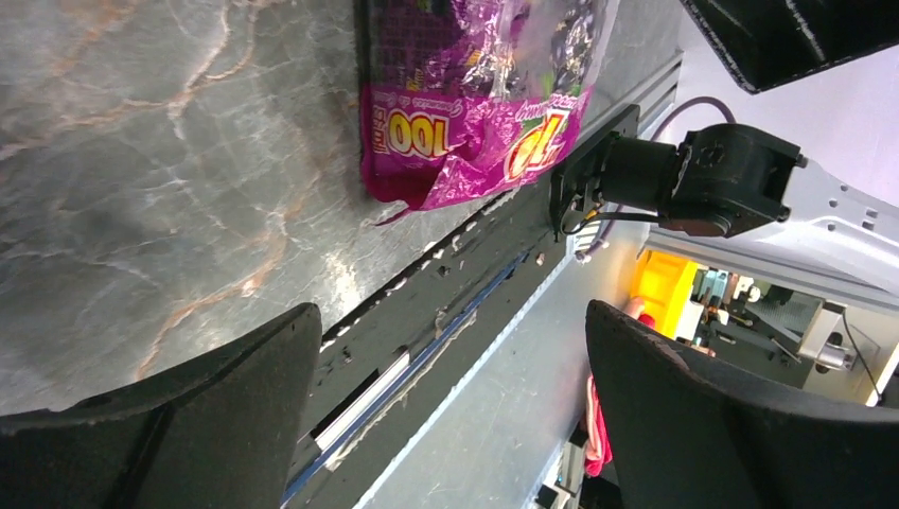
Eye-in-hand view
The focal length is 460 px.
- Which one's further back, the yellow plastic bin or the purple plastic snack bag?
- The yellow plastic bin is the farther one.
